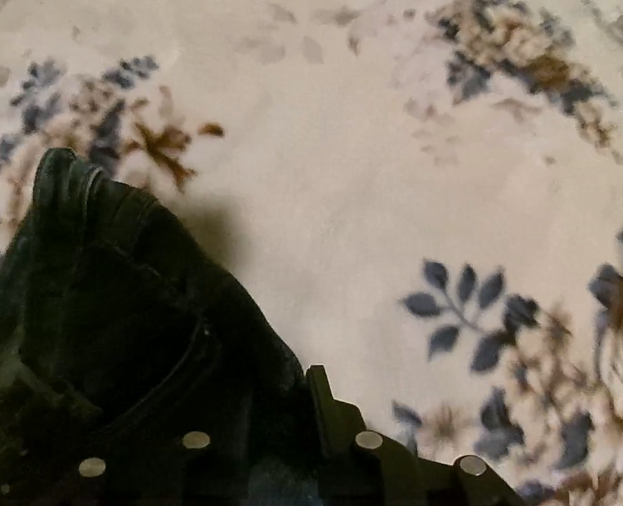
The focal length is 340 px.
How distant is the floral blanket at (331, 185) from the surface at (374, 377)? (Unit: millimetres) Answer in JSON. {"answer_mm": 101}
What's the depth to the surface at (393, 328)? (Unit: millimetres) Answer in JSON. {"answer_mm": 166}
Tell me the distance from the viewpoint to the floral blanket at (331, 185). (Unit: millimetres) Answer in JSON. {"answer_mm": 179}
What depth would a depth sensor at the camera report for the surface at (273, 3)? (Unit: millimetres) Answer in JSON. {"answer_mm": 202}
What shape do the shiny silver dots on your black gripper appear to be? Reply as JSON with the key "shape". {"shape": "oval"}
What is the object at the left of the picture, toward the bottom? dark pants, probably jeans
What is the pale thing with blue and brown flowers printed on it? a floral sheet or blanket
